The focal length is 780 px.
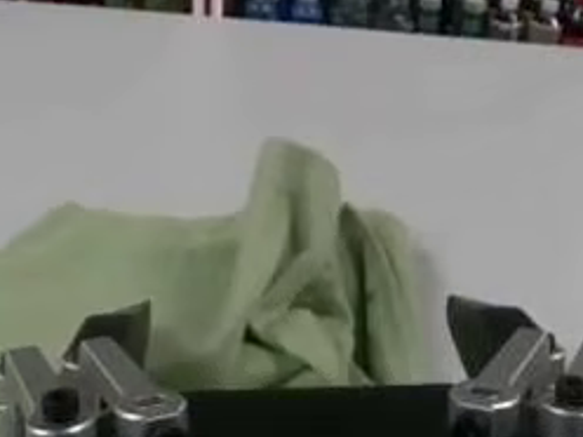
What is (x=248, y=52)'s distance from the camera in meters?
0.498

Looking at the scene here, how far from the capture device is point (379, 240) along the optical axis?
0.296m

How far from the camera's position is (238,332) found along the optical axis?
0.267 metres

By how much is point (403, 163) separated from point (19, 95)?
20.9cm

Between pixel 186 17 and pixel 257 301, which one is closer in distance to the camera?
pixel 257 301

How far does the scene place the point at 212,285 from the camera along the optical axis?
27.9 centimetres

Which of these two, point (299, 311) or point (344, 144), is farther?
point (344, 144)

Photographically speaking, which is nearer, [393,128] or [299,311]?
[299,311]

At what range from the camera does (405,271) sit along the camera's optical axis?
0.292 meters

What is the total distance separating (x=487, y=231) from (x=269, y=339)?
0.428ft

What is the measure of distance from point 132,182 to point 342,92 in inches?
6.02

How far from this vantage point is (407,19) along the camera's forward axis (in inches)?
53.58

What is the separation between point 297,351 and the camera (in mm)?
263

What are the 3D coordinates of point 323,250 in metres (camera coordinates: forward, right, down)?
(0.280, 0.012, 0.011)

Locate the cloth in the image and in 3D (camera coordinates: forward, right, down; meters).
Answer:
[266, 290], at (0.266, -0.008, 0.024)

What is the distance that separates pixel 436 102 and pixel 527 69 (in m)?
0.096

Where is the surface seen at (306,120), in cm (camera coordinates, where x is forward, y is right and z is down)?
(42.4, 0.9, -5.3)

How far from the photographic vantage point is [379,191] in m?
0.368
